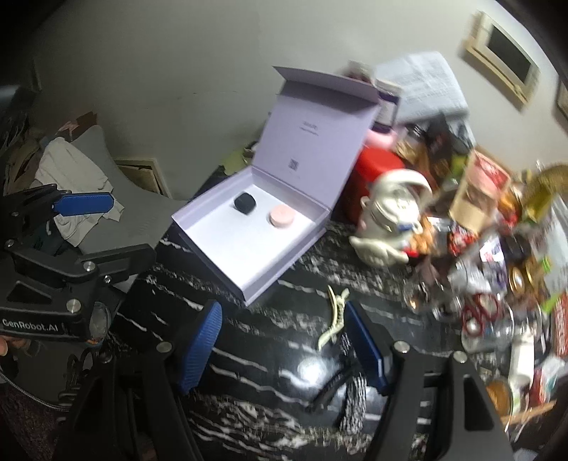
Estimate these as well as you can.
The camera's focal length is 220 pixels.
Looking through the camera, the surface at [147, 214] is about 851 mm away.
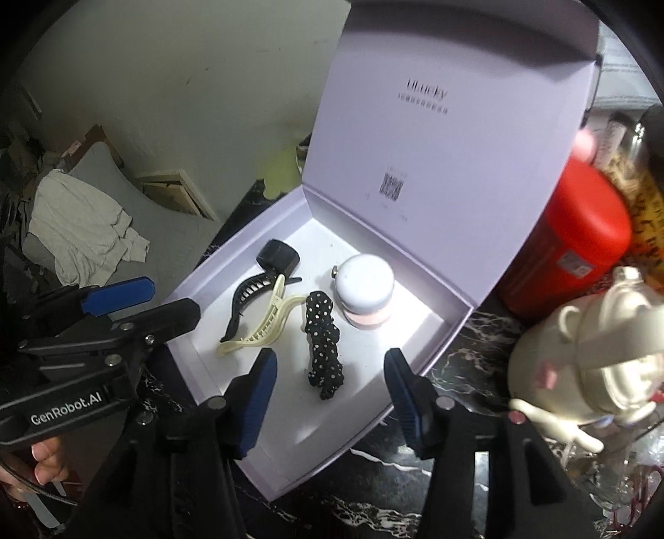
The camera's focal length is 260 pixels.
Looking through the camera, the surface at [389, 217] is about 213 mm away.
